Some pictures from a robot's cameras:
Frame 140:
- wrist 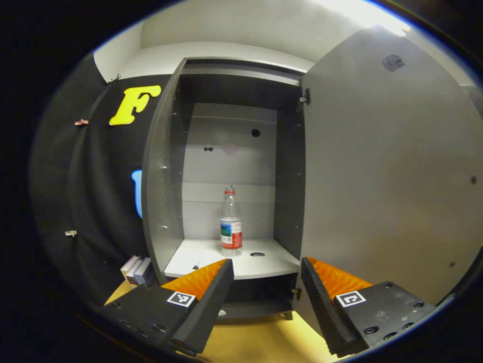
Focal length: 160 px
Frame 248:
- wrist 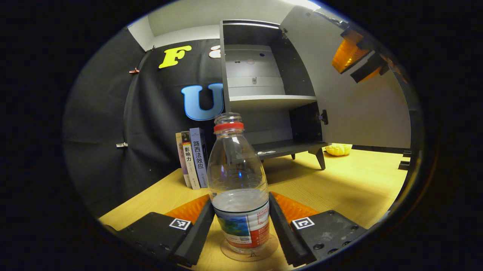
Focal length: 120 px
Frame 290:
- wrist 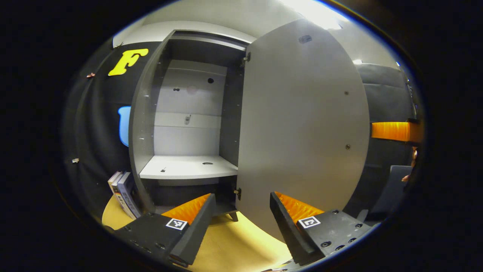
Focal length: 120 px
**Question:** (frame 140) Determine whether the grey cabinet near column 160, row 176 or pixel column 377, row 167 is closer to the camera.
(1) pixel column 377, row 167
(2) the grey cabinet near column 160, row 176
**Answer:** (1)

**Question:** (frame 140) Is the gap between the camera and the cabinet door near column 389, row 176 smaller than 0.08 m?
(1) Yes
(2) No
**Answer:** (2)

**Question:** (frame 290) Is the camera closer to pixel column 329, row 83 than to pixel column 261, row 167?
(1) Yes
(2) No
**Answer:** (1)

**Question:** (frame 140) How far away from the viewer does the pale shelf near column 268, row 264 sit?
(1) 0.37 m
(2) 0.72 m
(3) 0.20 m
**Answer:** (1)

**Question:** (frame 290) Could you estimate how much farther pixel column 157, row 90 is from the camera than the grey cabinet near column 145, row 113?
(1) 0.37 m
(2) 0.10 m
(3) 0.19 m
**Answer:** (2)

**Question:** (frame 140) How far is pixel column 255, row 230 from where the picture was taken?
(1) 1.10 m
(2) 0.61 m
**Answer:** (2)

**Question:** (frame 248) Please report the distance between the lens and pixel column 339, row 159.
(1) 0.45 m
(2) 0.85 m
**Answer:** (1)

